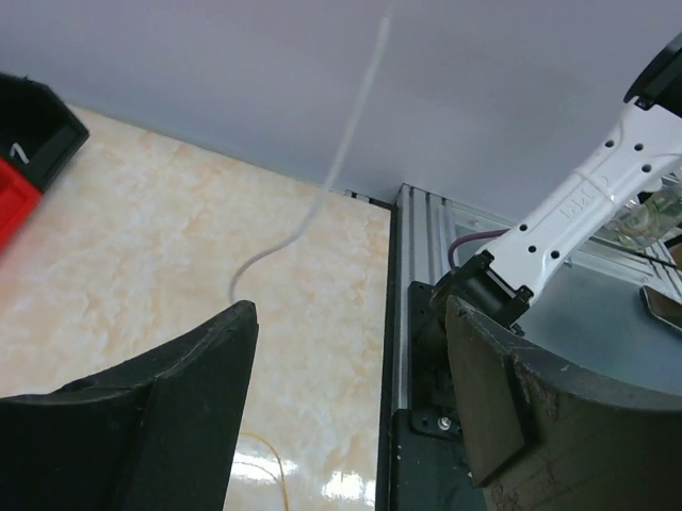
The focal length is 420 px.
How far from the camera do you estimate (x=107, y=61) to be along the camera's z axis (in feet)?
1.958

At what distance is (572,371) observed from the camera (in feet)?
0.275

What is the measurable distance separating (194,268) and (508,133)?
18.95 inches

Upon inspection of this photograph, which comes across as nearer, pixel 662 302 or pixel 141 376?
pixel 141 376

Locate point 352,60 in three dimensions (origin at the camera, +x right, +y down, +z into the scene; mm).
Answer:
(8, -266, 561)

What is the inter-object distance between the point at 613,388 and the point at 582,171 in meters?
0.343

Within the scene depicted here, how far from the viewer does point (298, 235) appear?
548 mm

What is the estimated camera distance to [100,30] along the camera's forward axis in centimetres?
56.7

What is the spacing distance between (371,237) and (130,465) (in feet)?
1.758

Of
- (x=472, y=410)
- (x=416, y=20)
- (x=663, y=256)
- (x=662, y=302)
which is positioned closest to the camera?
(x=472, y=410)

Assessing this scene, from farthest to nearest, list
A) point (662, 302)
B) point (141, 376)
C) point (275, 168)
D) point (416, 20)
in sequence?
point (662, 302) → point (275, 168) → point (416, 20) → point (141, 376)

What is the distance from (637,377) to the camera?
0.573 meters

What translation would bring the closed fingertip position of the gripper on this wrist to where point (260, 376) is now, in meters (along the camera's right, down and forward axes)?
(-0.085, 0.099, 0.258)

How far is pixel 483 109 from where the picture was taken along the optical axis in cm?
59.4

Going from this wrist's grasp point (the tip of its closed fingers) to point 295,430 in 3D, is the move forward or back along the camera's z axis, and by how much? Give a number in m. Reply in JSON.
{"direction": "forward", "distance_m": 0.235}

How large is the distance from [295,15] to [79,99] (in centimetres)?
37.3

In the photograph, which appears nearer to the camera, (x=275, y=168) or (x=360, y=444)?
(x=360, y=444)

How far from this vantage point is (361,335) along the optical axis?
479 millimetres

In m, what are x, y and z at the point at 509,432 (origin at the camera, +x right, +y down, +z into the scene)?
(0.035, 0.038, 0.088)

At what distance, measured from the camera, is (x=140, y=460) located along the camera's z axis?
69 millimetres

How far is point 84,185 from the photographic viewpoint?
1.604 feet

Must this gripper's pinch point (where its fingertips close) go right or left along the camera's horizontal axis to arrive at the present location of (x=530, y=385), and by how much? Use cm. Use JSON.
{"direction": "right", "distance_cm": 3.4}

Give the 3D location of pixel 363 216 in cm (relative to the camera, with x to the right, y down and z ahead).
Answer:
(2.6, -5.9, 62.0)

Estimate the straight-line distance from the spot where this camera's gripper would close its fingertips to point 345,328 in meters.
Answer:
0.335

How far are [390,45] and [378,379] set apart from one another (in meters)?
0.423

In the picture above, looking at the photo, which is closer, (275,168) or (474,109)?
(474,109)

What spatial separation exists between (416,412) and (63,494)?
1.327 feet
